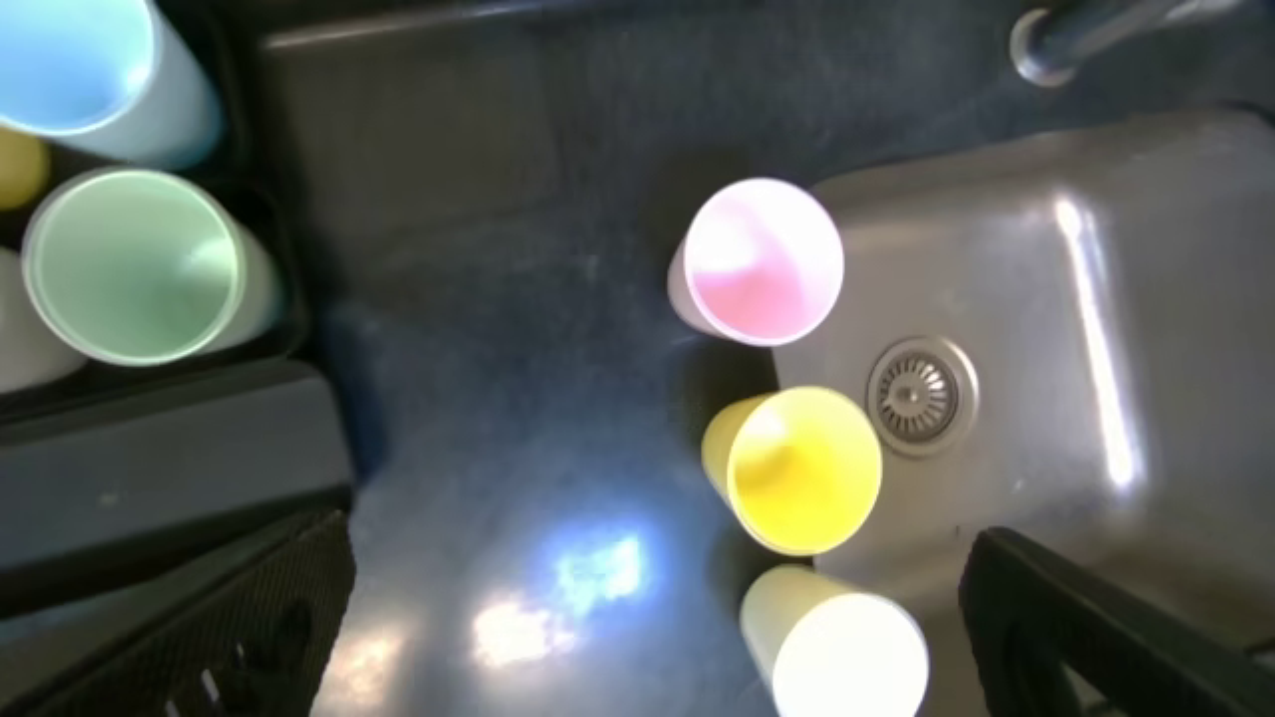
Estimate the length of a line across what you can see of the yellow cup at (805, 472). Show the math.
Real size ~ 7.9 cm
Opposite edges: (752, 398), (851, 535)
Size in the image = sqrt((851 - 752)**2 + (535 - 398)**2) = 169 px
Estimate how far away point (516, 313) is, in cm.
35.9
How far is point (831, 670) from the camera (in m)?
0.29
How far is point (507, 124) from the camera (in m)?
0.36
